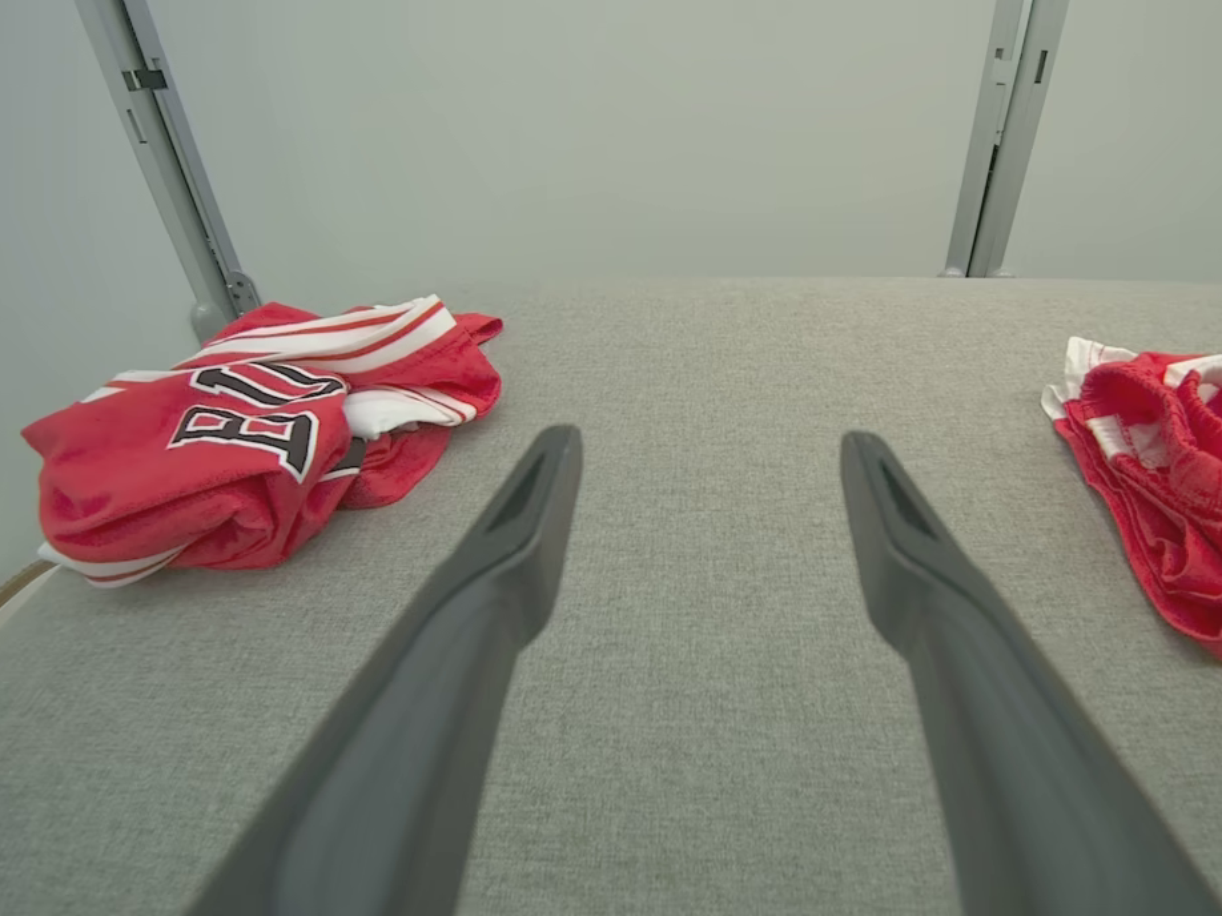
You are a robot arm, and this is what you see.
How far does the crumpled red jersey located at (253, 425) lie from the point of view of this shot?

About 9.4 in

